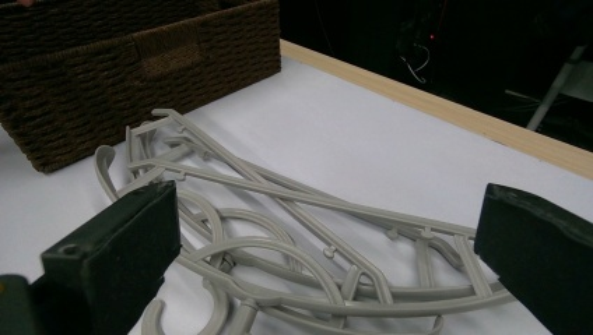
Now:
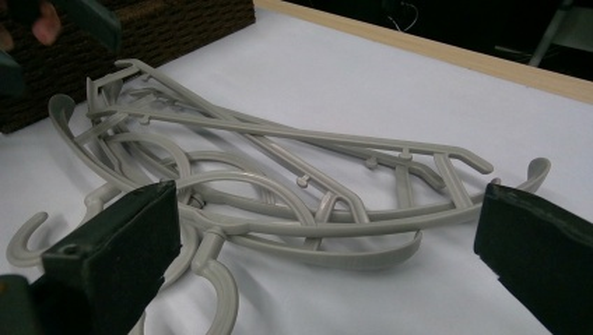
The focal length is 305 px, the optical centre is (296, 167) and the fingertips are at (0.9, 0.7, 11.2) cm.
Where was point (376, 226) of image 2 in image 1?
[399, 310]
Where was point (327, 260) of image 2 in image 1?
out of view
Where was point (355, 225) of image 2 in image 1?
[379, 305]
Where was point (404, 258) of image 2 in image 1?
out of view
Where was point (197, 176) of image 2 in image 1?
[231, 241]
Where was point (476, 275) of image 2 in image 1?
out of view
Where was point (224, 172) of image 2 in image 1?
[256, 239]
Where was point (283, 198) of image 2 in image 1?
[311, 270]
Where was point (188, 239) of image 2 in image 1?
[219, 304]
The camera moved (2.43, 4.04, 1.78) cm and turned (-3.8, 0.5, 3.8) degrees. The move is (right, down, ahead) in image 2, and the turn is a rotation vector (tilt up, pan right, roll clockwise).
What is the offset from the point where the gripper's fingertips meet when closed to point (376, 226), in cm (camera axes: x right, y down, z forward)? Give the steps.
In image 1: (399, 310)
Lens distortion: small
Without the rotation = (399, 310) rotated by (3.8, -0.5, -3.8) degrees = (402, 279)
Parallax in y = 279 - 226 = 53 px
Pixels from centre = 279 - 167 = 112 px
Depth = (focal length * move down - pixels from centre * move ahead) / parallax = (305 * 4.04 - 112 * 1.78) / 53 = (1232.2 - 199.36) / 53 = 1032.84 / 53 = 19.5 cm
Right of the camera = (x - centre x) * depth / focal length = (376 - 296) * 19.5 / 305 = 5.1 cm
Down from the camera = (y - centre y) * depth / focal length = (226 - 167) * 19.5 / 305 = 3.8 cm
From the fingertips = (right, down, depth) - fingertips = (5.1, 3.8, 19.5) - (0.9, 0.7, 11.2) = (4.2, 3.1, 8.3) cm
Between the fingers? no
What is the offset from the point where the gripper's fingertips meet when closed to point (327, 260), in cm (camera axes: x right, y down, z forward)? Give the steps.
In image 1: out of view, so can't triangulate
Estimated depth ~ 19.2 cm
Right of the camera = (x - centre x) * depth / focal length = (327 - 296) * 19.2 / 305 = 2.0 cm
Down from the camera = (y - centre y) * depth / focal length = (260 - 167) * 19.2 / 305 = 5.9 cm
From the fingertips = (right, down, depth) - fingertips = (2.0, 5.9, 19.2) - (0.9, 0.7, 11.2) = (1.1, 5.2, 8.0) cm
Between the fingers? no
